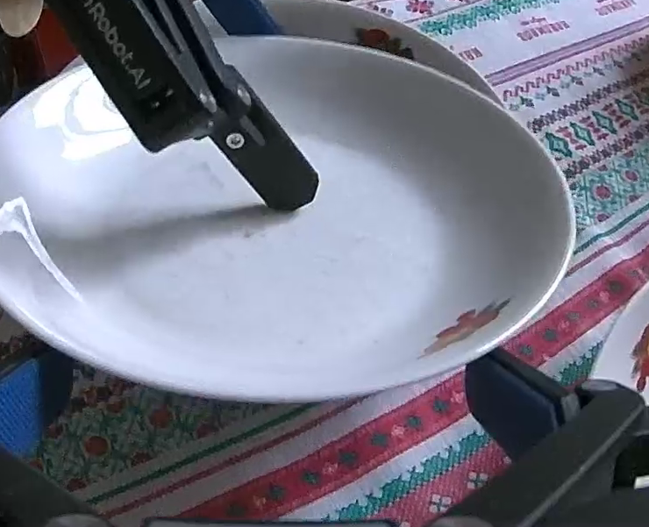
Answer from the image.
1. Estimate how far from the lens point (467, 163) is.
Options: 28.9 inches | 7.0 inches | 58.5 inches | 14.3 inches
7.0 inches
2. Point (156, 15) is how far from the camera?
Options: 5.7 inches | 3.0 inches
5.7 inches
3. Report the depth value at point (441, 134).
Options: 7.3 inches | 3.5 inches
7.3 inches
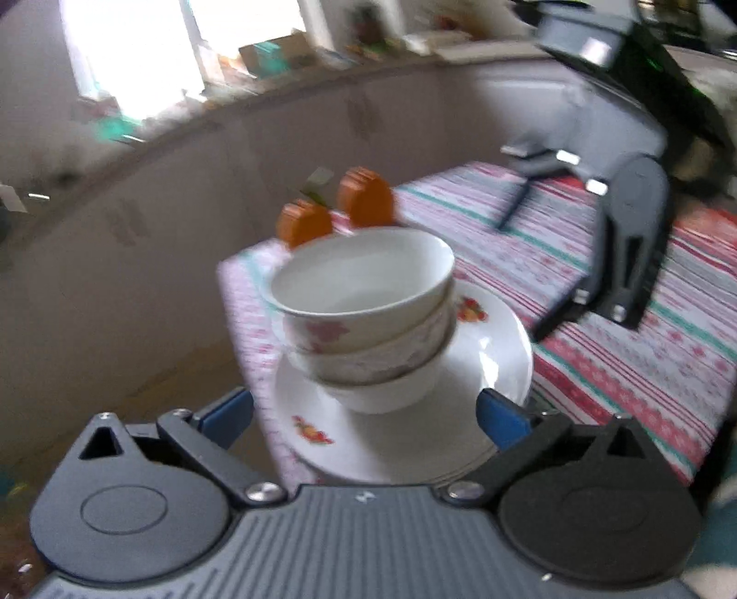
4. Estimate how far from the lens point (357, 78) is.
Options: 9.9 inches | 19.1 inches | 5.1 inches | 37.1 inches
37.1 inches
5. Point (406, 147) is how far from the camera?
Options: 45.3 inches | 23.2 inches | 11.9 inches
45.3 inches
6. Report the depth value at point (451, 45).
Options: 39.9 inches | 24.9 inches
39.9 inches
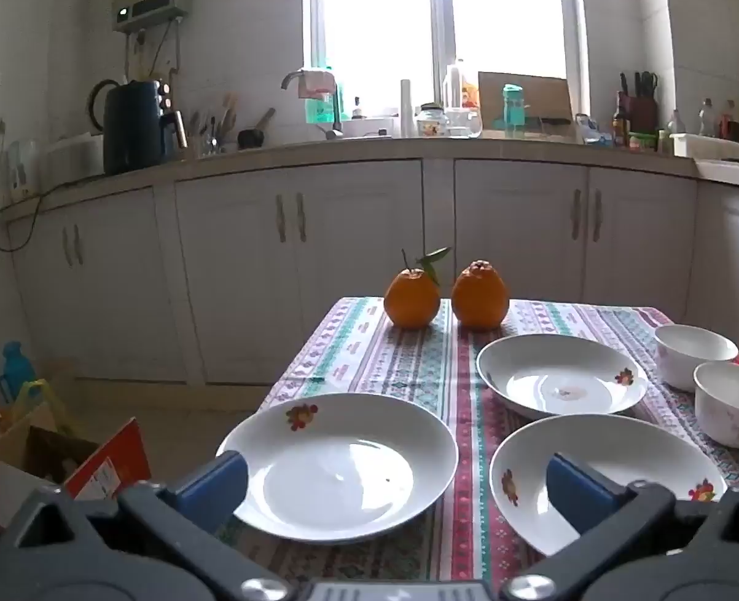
7. Estimate how far from the lens point (340, 456) is.
Options: 3.7 inches | 7.2 inches | 14.1 inches
14.1 inches
8. Point (170, 326) is how far from the camera?
Options: 5.7 inches | 12.3 inches | 56.2 inches | 26.3 inches
56.2 inches
9. Report the depth value at point (677, 453).
Options: 22.4 inches | 11.2 inches
11.2 inches
